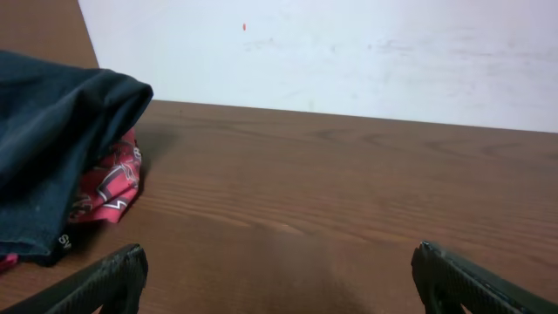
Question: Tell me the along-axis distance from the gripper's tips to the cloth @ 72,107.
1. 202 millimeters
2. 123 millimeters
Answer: 1

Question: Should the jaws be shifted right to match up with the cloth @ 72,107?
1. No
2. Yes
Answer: 1

